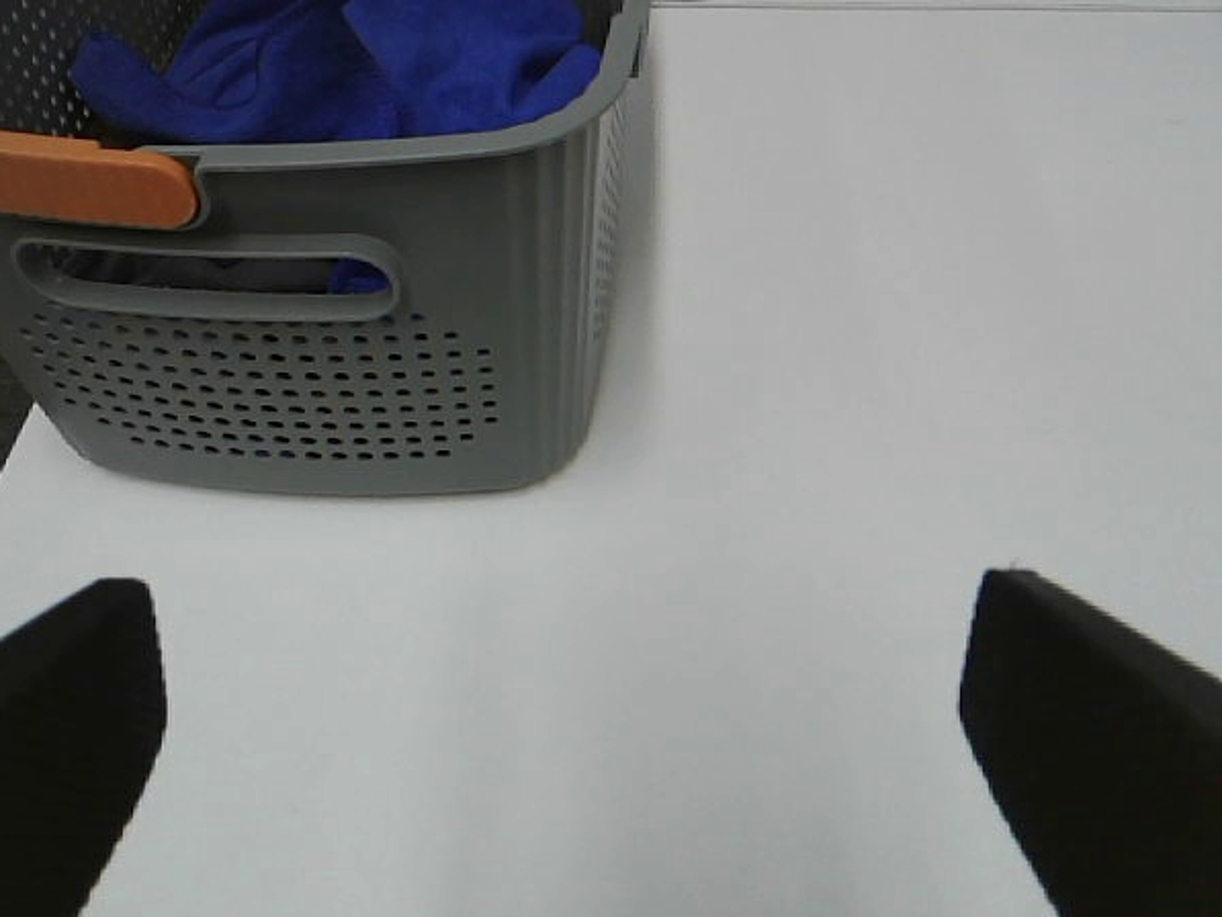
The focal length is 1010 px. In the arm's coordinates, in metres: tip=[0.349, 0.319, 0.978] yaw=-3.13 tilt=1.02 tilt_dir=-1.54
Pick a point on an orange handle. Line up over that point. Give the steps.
Orange handle: pixel (46, 179)
Spot straight below the gripper: below the image
Gap right in the image ≈ -0.142 m
Gap up in the image ≈ 0.168 m
Image right, in the arm's axes = (cos(yaw), sin(yaw)) = (cos(-3.13), sin(-3.13)) = (-1.000, -0.012)
Image up, in the arm's axes = (-sin(yaw), cos(yaw)) = (0.012, -1.000)
Move = gap right × image right + gap up × image up = -0.142 × (-1.000, -0.012) + 0.168 × (0.012, -1.000) = (0.144, -0.166) m
New position = tip + move = (0.349, 0.319) + (0.144, -0.166) = (0.493, 0.153) m
Distance to move = √(0.144² + (-0.166)²) = 0.220 m
Lined up already (within 0.02 m)? 0.220 ≥ 0.02, so no
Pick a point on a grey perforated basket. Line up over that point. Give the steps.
Grey perforated basket: pixel (324, 373)
Spot straight below the gripper: below the image
Gap right in the image ≈ -0.084 m
Gap up in the image ≈ 0.172 m
Image right, in the arm's axes = (cos(yaw), sin(yaw)) = (cos(-3.13), sin(-3.13)) = (-1.000, -0.012)
Image up, in the arm's axes = (-sin(yaw), cos(yaw)) = (0.012, -1.000)
Move = gap right × image right + gap up × image up = -0.084 × (-1.000, -0.012) + 0.172 × (0.012, -1.000) = (0.086, -0.171) m
New position = tip + move = (0.349, 0.319) + (0.086, -0.171) = (0.435, 0.148) m
Distance to move = √(0.086² + (-0.171)²) = 0.191 m
Lined up already (within 0.02 m)? 0.191 ≥ 0.02, so no
